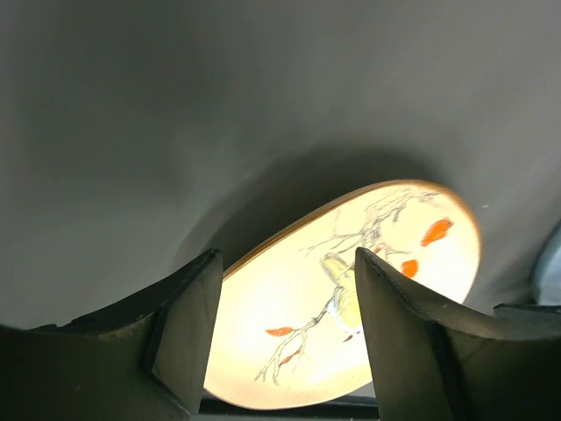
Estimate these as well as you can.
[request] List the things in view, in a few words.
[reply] Decorated cream plate, dark gripper fingers, grey surface, part of a bluish-grey object.
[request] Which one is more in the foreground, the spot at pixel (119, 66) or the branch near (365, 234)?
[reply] The spot at pixel (119, 66)
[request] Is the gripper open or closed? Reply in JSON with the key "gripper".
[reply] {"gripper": "open"}
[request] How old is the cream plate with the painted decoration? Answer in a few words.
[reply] Can't tell from the photo.
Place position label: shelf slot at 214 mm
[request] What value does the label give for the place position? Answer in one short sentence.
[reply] The label gives 214 mm.
